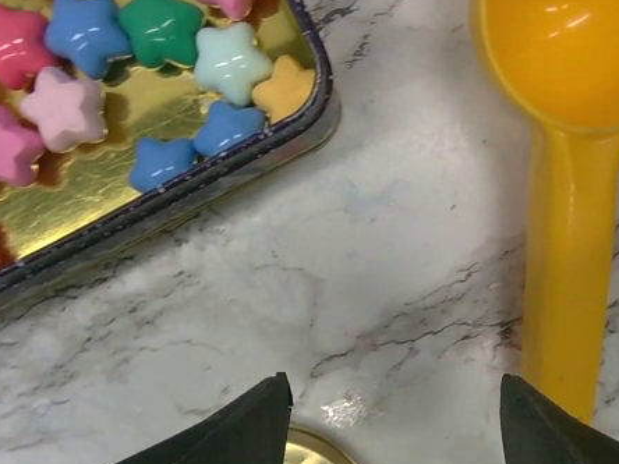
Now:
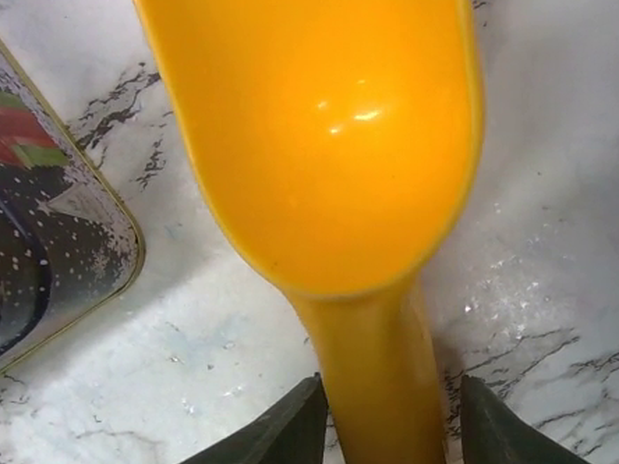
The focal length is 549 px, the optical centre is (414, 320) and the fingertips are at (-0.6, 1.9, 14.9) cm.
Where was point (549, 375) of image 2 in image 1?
out of view
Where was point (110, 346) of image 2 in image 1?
[298, 193]
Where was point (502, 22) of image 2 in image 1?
out of view
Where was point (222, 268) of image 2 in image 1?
[398, 140]
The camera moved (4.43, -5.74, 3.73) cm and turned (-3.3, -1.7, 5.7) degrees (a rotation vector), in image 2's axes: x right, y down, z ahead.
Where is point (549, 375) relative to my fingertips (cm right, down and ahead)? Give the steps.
Same point in image 1: out of view, so can't triangulate
Estimated depth ≈ 15.7 cm
Right of the camera = (x - centre x) * depth / focal length = (549 - 414) * 15.7 / 549 = 3.9 cm
Down from the camera = (y - centre y) * depth / focal length = (375 - 320) * 15.7 / 549 = 1.6 cm
From the fingertips = (right, down, depth) - fingertips = (3.9, 1.6, 15.7) - (-0.6, 1.9, 14.9) = (4.5, -0.3, 0.8) cm
If I closed now, would that point be between the fingertips? maybe
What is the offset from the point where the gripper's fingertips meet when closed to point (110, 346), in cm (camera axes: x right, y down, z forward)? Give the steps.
Same point in image 1: (298, 193)
Lens distortion: small
Corrected for the turn = (298, 193) rotated by (3.3, 1.7, -5.7) degrees = (300, 172)
Shift in x = 300 - 110 = 190 px
Pixels from centre = 300 - 414 = -114 px
Depth = (focal length * move right - pixels from centre * move ahead) / shift = (549 * 4.43 - (-114) * 3.73) / 190 = (2432.07 - (-425.22)) / 190 = 2857.29 / 190 = 15.0 cm
Right of the camera = (x - centre x) * depth / focal length = (110 - 414) * 15.0 / 549 = -8.3 cm
Down from the camera = (y - centre y) * depth / focal length = (346 - 320) * 15.0 / 549 = 0.7 cm
From the fingertips = (right, down, depth) - fingertips = (-8.3, 0.7, 15.0) - (-0.6, 1.9, 14.9) = (-7.7, -1.2, 0.1) cm
If I closed now, would that point be between the fingertips? no
